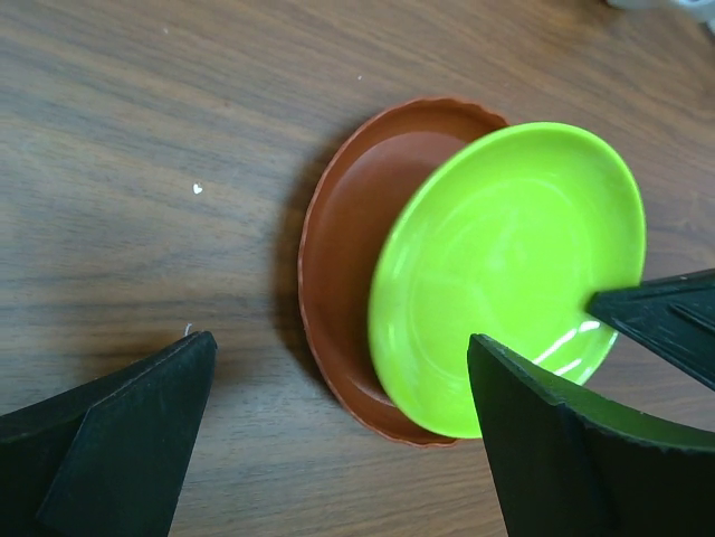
Compute the depth of pixel (129, 265) in camera coordinates.

about 16.3 cm

Is pixel (464, 285) farther from the camera than pixel (565, 104)?

no

Pixel (244, 78) is how far from the camera?

about 18.1 cm

which is deeper pixel (587, 107) or pixel (196, 58)

pixel (587, 107)

Give me the depth of pixel (299, 95).

about 19.3 cm

